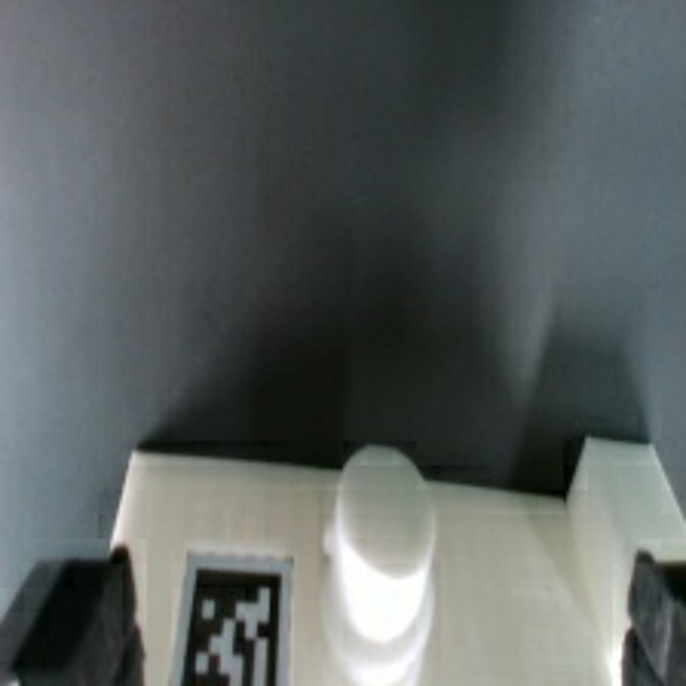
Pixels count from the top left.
**Report the depth value at the point at 519,341. Use centimetres. Format: JSON**
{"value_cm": 12.1}

**Quick one: depth of the point at 243,359? Use centimetres. Format: JSON**
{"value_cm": 11.9}

**Depth estimate for the point at 623,65, please. Use centimetres. Format: JSON**
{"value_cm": 9.8}

**distance from camera to the point at 197,534? Use centimetres. Format: JSON**
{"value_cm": 11.8}

**Depth reading at the point at 47,231? Use centimetres. Format: JSON**
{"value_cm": 10.4}

**Is the point at 656,552 in excess of 6cm from the lens? Format: JSON**
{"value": true}

